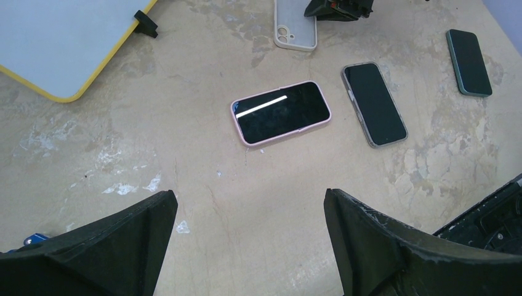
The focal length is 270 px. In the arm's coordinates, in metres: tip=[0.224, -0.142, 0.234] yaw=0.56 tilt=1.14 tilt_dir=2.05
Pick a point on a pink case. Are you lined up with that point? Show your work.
Pink case: at (316, 124)
Going straight down, the gripper lands at: (228, 217)
Offset right in the picture ≈ 0.127 m
Offset up in the picture ≈ 0.141 m
Picture right, in the arm's axes = (cos(yaw), sin(yaw)) = (cos(0.56), sin(0.56)) = (0.847, 0.531)
Picture up, in the arm's axes = (-sin(yaw), cos(yaw)) = (-0.531, 0.847)
Move = offset right × picture right + offset up × picture up = 0.127 × (0.847, 0.531) + 0.141 × (-0.531, 0.847) = (0.033, 0.187) m
Goal = tip + move = (0.224, -0.142) + (0.033, 0.187) = (0.257, 0.045) m
Length of the move = √(0.033² + 0.187²) = 0.190 m
Lined up (within 0.02 m)? 0.190 ≥ 0.02, so no
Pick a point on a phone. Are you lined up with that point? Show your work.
Phone: at (274, 114)
Going straight down, the gripper lands at: (228, 217)
Offset right in the picture ≈ 0.062 m
Offset up in the picture ≈ 0.151 m
Picture right, in the arm's axes = (cos(yaw), sin(yaw)) = (cos(0.56), sin(0.56)) = (0.847, 0.531)
Picture up, in the arm's axes = (-sin(yaw), cos(yaw)) = (-0.531, 0.847)
Move = offset right × picture right + offset up × picture up = 0.062 × (0.847, 0.531) + 0.151 × (-0.531, 0.847) = (-0.028, 0.161) m
Goal = tip + move = (0.224, -0.142) + (-0.028, 0.161) = (0.196, 0.019) m
Length of the move = √((-0.028)² + 0.161²) = 0.163 m
Lined up (within 0.02 m)? 0.163 ≥ 0.02, so no
